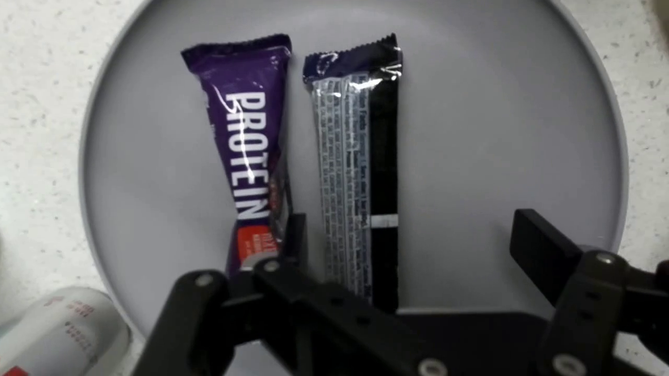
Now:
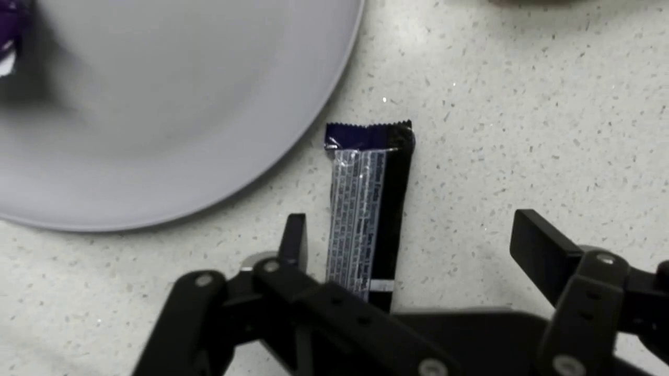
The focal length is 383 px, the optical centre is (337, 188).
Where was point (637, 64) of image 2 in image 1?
out of view
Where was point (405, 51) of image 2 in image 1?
hidden
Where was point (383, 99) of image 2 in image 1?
hidden
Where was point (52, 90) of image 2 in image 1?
hidden
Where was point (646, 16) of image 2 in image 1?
out of view
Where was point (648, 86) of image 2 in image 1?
out of view
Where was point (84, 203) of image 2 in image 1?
out of view
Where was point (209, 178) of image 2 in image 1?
out of view
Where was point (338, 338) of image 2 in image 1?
on the gripper
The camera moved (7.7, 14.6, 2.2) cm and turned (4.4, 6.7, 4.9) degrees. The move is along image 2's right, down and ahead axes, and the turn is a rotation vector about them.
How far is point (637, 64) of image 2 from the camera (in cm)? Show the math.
Match in image 1: out of view, so can't triangulate
Estimated depth: about 20.4 cm
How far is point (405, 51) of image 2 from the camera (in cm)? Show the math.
Match in image 1: hidden, so can't triangulate
Estimated depth: about 19.4 cm
